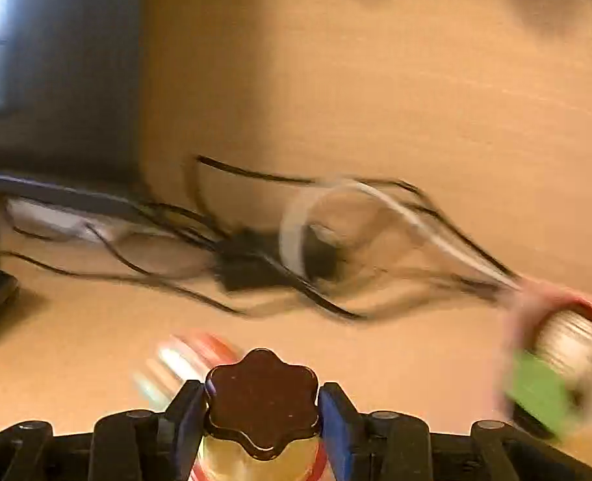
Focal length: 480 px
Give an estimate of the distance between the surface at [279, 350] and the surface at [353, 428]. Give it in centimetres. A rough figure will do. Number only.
29
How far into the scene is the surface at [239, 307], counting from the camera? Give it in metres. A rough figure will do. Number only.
0.43
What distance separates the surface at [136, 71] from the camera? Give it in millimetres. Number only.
328
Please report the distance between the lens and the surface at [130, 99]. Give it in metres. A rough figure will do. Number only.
0.34
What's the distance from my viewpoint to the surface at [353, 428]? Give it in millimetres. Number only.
99
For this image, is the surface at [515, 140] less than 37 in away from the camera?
yes
